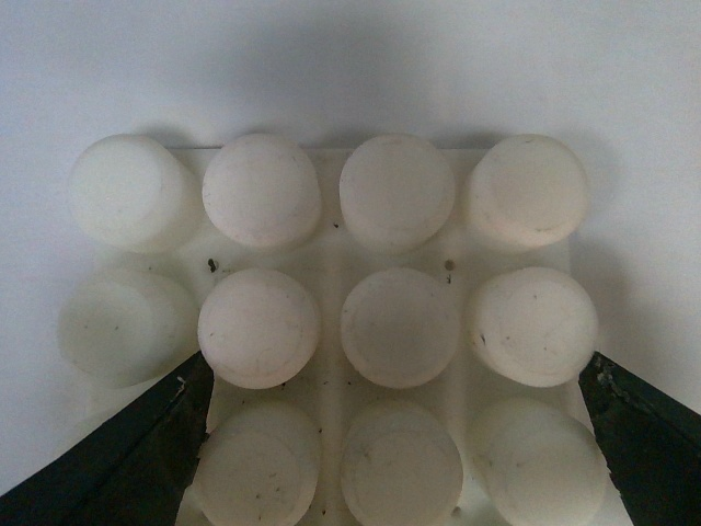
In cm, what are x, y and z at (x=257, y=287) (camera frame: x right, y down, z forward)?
(-1.9, 0.4, 8.9)

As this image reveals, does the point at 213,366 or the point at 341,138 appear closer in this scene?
the point at 213,366

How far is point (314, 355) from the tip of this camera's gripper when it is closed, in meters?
0.017

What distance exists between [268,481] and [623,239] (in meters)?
0.106

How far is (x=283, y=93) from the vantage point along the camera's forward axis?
0.120m

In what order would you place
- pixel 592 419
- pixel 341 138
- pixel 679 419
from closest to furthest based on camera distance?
pixel 679 419, pixel 592 419, pixel 341 138

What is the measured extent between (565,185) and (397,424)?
61mm

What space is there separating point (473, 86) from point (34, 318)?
13.3 centimetres

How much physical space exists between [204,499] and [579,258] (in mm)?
106

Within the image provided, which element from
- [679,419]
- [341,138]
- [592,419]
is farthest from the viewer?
[341,138]

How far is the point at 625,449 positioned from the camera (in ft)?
0.281

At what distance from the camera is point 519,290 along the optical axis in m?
0.088

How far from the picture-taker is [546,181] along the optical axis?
0.092m

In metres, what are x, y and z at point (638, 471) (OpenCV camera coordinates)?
(0.055, 0.039, 0.083)

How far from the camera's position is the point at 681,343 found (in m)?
0.111

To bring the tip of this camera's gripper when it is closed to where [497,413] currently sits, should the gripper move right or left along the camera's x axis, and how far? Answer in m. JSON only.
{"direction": "right", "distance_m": 0.025}

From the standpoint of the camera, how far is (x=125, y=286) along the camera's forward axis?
94mm

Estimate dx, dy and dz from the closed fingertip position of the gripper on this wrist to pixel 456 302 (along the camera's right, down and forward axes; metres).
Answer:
(0.017, -0.014, 0.004)

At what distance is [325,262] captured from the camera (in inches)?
4.19

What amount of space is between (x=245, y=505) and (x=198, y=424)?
19 millimetres

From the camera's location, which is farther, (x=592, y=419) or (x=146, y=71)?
(x=146, y=71)

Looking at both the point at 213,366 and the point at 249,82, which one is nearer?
the point at 213,366

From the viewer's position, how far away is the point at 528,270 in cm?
9.1

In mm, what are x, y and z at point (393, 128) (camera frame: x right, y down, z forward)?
(12, -38, 119)

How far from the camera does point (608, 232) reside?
115mm

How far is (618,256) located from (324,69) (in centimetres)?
9.4

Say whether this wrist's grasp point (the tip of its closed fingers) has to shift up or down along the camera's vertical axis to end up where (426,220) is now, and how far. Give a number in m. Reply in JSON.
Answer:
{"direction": "up", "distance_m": 0.033}
